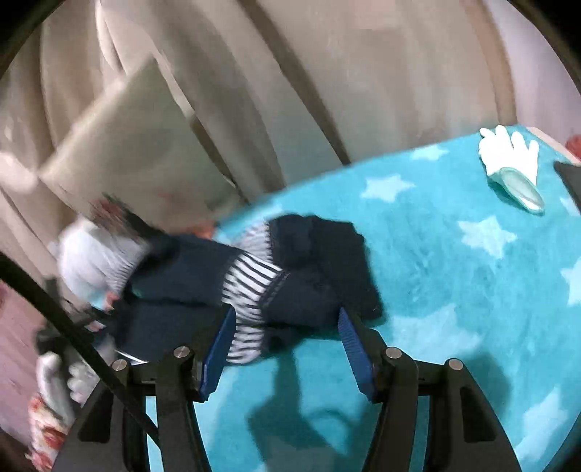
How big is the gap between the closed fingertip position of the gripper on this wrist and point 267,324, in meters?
0.03

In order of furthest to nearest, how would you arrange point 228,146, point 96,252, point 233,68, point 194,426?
point 96,252 → point 228,146 → point 233,68 → point 194,426

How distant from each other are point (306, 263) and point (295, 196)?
0.16 meters

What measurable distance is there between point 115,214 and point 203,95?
0.23m

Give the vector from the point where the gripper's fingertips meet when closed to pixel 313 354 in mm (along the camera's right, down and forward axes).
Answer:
(17, 38, 14)

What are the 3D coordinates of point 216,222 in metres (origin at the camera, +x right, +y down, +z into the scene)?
(-0.118, -0.043, 0.355)

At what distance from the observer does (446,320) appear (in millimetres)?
114

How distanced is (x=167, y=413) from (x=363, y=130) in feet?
1.10

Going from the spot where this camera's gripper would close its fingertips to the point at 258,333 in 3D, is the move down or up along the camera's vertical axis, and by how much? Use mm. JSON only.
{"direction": "down", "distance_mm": 25}

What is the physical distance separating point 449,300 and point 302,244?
0.12 m

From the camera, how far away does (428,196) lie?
19.0 cm

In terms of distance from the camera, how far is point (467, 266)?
0.418 ft

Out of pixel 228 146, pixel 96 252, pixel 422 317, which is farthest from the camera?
pixel 96 252

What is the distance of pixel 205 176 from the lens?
0.29 meters

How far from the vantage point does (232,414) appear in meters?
0.13

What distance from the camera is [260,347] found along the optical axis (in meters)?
0.15

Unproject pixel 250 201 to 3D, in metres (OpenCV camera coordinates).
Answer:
(-0.063, -0.079, 0.360)

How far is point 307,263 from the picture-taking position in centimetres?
16.1

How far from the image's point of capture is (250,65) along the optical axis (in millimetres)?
196

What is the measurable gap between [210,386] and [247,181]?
12.35 inches

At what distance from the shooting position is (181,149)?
246 millimetres

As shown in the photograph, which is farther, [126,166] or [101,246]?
[101,246]

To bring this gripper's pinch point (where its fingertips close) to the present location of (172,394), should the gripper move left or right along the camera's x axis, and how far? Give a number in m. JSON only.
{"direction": "left", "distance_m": 0.036}

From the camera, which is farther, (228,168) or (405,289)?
(228,168)

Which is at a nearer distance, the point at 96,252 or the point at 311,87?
the point at 311,87

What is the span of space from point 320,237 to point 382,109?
21.9 cm

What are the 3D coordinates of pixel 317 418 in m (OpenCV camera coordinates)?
(0.018, 0.106, 0.108)
